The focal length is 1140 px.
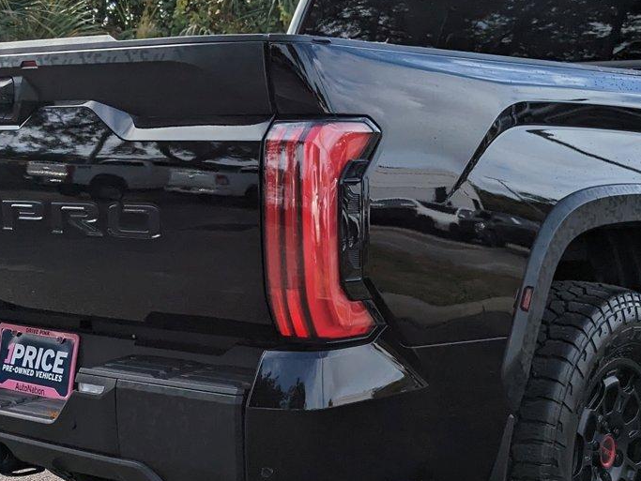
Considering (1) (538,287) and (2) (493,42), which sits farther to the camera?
(2) (493,42)

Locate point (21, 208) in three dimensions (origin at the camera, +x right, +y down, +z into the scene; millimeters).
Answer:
(-721, -77, 2805)

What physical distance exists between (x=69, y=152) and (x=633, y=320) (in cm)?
153

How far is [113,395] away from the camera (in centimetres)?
256

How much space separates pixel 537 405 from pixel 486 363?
254 millimetres

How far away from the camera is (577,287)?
9.91ft

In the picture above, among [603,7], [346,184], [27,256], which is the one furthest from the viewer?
[603,7]

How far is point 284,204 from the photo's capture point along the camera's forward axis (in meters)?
2.31

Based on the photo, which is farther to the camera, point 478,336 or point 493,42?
point 493,42

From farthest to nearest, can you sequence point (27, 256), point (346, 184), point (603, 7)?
point (603, 7), point (27, 256), point (346, 184)

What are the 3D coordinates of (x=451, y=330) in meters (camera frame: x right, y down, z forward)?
(0.30, 0.20, 2.56)

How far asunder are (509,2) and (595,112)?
1.06m

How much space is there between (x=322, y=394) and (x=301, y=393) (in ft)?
0.14

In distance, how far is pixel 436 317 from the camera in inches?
99.9

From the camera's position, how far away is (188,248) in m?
2.48

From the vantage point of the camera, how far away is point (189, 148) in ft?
8.07

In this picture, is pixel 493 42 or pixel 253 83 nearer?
pixel 253 83

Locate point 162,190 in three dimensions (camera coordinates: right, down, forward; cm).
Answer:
(-34, -11, 251)

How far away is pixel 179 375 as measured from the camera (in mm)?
2500

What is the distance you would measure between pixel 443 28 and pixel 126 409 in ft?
7.10

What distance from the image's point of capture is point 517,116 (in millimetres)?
2778

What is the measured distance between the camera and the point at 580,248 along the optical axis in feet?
10.4

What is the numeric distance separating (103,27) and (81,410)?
1452cm
